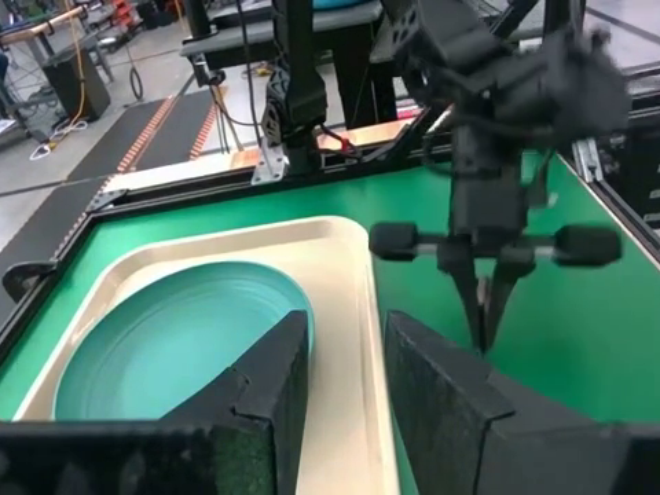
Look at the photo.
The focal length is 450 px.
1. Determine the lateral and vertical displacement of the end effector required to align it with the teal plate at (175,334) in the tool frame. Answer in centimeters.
Left: 15.8 cm, down: 20.1 cm.
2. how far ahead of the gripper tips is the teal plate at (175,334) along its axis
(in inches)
13.3 in.
